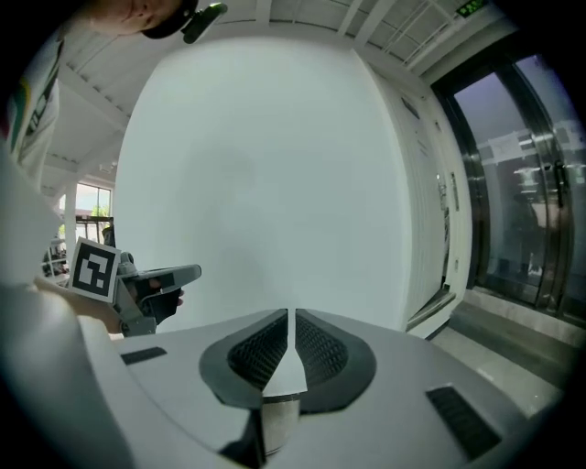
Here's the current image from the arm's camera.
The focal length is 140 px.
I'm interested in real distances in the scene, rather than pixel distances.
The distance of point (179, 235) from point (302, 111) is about 68.7 cm.
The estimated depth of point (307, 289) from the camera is 50.7 cm.
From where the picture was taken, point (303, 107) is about 46.4 cm away.
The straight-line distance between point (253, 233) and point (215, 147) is 35.4 cm.
